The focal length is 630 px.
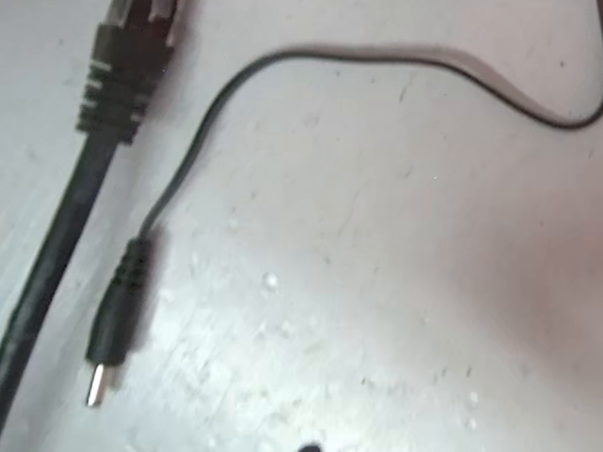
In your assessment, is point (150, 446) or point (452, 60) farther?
point (150, 446)

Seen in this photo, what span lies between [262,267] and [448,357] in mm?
47

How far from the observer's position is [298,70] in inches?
5.82

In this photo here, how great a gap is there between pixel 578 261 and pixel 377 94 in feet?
0.190

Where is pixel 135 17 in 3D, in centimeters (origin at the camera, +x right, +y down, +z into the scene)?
(-3.3, -4.2, 14.5)

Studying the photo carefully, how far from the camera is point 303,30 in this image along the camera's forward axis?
0.146 meters

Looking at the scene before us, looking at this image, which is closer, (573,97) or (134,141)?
(573,97)

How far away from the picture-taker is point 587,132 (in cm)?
13.0

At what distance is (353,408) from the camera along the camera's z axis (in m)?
0.156

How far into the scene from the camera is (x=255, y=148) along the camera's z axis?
0.153 meters

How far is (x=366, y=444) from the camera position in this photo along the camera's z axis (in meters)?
0.156

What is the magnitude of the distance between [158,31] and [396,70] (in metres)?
0.051

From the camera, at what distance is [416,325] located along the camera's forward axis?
148 millimetres

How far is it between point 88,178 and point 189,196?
20mm

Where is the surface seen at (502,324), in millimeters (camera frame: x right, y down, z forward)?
(45, 21, 142)

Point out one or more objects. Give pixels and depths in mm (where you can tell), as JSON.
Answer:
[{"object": "small black barrel plug", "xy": [115, 319], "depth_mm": 163}, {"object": "thick black cable", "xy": [25, 319]}]

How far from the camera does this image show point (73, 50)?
163 millimetres
